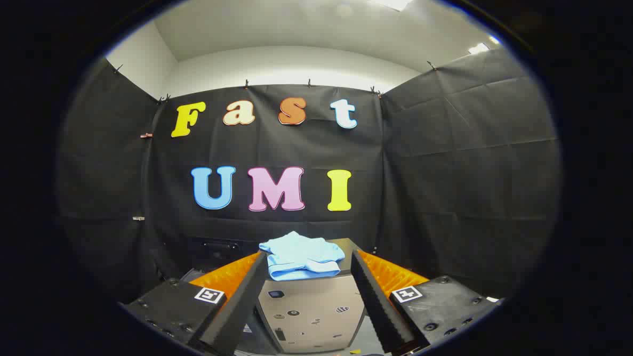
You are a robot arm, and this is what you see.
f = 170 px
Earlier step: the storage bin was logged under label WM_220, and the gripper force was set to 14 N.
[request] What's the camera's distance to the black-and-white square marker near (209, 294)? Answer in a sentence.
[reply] The range from the camera to the black-and-white square marker near (209, 294) is 5.4 cm.
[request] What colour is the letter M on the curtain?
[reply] Pink
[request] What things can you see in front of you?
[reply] I can see a folded cloth, my gripper's two fingers, a pale surface with small stickers on it, and big colourful letters on a dark curtain.
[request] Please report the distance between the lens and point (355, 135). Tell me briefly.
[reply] Along the camera's viewing axis, point (355, 135) is 120.7 cm out.
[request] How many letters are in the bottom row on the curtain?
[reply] Three letters
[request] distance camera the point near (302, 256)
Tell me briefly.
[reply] The point near (302, 256) sits 46.0 cm from the camera.
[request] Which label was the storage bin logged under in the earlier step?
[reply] The storage bin was logged under label WM_220.
